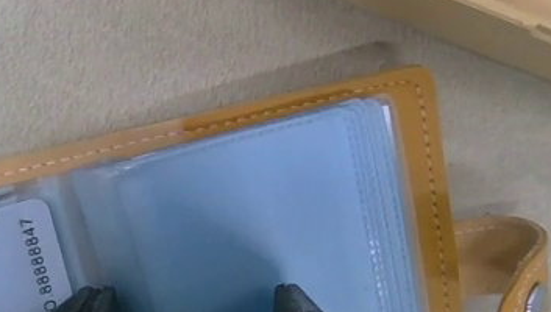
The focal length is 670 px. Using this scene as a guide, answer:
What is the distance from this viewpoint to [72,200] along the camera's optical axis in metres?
0.140

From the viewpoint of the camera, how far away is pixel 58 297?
0.448ft

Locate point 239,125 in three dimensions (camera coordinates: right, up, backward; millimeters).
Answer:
(-8, 7, -150)

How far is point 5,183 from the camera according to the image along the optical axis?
0.454 feet

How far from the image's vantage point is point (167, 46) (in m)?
0.147

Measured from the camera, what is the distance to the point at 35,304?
0.444 ft

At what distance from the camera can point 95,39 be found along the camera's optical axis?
14.2 centimetres

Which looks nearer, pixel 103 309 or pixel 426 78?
pixel 103 309

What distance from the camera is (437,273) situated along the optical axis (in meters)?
0.174

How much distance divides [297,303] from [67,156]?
0.058 m

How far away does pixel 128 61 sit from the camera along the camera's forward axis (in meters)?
0.145

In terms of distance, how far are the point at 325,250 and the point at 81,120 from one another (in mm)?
62

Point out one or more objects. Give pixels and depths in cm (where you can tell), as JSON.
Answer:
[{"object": "holder", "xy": [242, 195], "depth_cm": 14.7}, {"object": "tray", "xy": [431, 14]}, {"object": "strap", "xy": [511, 283]}]

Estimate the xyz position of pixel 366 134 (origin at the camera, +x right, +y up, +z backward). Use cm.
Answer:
(2.0, 0.5, -15.6)

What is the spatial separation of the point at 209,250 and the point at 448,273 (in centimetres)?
6.7

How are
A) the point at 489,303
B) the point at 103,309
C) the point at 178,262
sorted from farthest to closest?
the point at 489,303 > the point at 178,262 > the point at 103,309

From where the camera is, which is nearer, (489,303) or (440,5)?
(440,5)

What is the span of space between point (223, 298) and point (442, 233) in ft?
0.198
